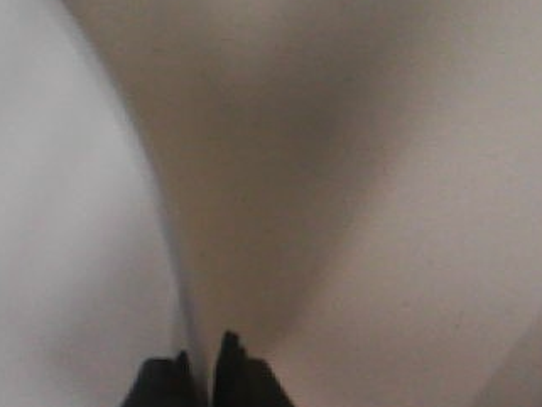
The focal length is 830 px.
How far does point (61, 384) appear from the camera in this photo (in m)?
0.15

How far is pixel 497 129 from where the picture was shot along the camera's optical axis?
0.16 m

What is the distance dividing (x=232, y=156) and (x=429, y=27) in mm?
45

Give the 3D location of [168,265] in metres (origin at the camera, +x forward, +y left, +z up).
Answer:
(0.145, 0.018, -0.011)

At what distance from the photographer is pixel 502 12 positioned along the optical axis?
160 millimetres

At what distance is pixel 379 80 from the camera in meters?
0.16

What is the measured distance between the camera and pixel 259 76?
0.545ft

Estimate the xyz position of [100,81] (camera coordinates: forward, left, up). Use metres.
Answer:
(0.150, 0.031, 0.022)

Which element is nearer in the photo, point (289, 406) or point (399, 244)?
point (289, 406)

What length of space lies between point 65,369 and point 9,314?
0.01m

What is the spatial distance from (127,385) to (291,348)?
36 mm

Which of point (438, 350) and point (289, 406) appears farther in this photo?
point (438, 350)

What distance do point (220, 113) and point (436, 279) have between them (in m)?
0.05

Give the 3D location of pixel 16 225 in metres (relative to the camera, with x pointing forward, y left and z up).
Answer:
(0.148, 0.046, -0.004)

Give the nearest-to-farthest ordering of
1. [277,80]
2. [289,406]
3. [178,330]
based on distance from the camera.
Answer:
[289,406]
[178,330]
[277,80]

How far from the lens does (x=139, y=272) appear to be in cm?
14.3

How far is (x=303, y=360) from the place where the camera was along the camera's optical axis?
163mm

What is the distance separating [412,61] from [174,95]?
1.86 inches

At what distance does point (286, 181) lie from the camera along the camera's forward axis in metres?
0.17

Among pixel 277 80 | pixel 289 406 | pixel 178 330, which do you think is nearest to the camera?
pixel 289 406

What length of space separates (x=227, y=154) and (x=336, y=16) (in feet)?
0.11

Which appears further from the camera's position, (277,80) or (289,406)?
(277,80)

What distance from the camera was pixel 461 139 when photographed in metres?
0.16
